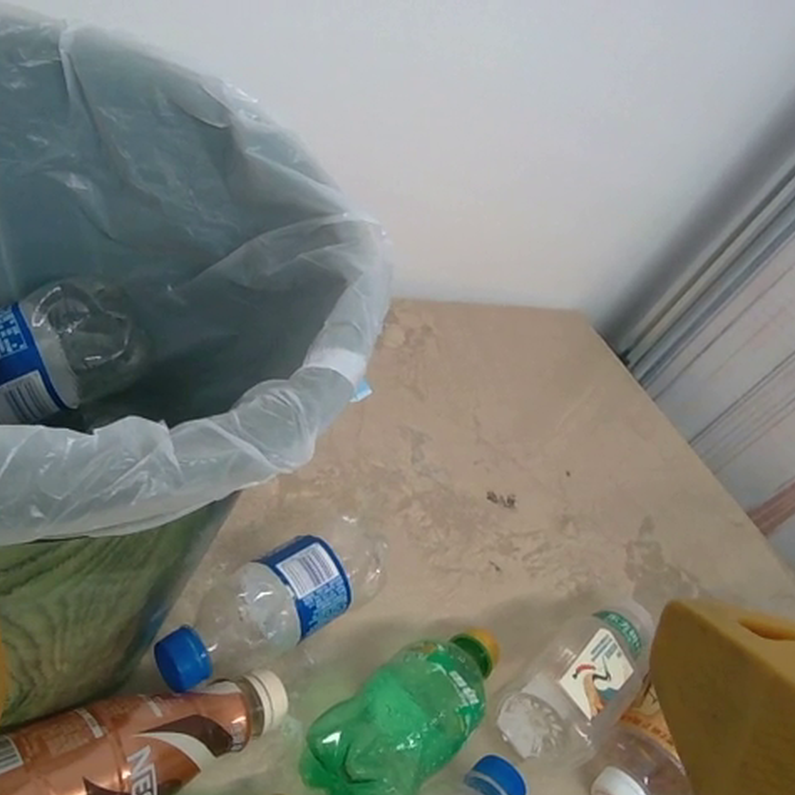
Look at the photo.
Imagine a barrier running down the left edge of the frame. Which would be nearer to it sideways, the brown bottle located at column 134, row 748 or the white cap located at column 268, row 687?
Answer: the brown bottle
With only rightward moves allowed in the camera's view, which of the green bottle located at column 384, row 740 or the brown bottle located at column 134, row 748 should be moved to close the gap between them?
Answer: the brown bottle
